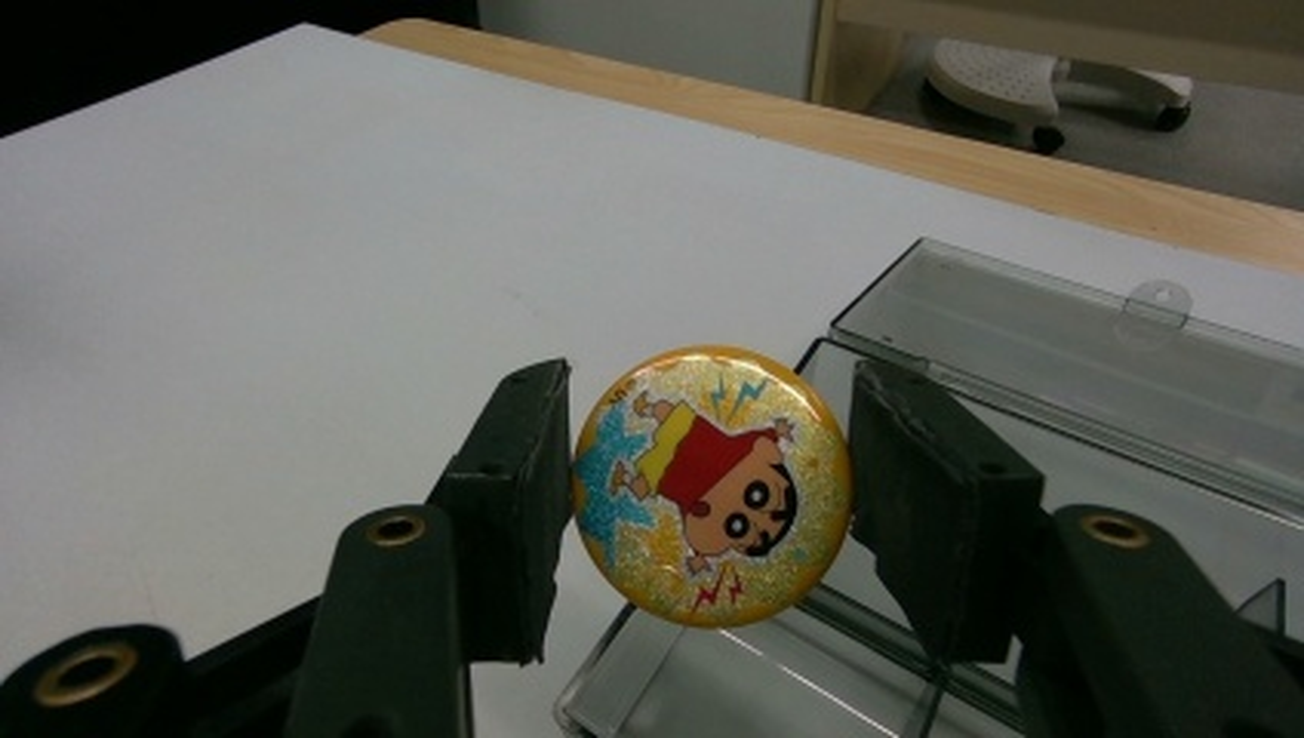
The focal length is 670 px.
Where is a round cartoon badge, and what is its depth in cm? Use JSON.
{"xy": [711, 468], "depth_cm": 8.6}
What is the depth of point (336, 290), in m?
0.29
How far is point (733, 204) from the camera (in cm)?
32.3
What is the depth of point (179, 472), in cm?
22.3
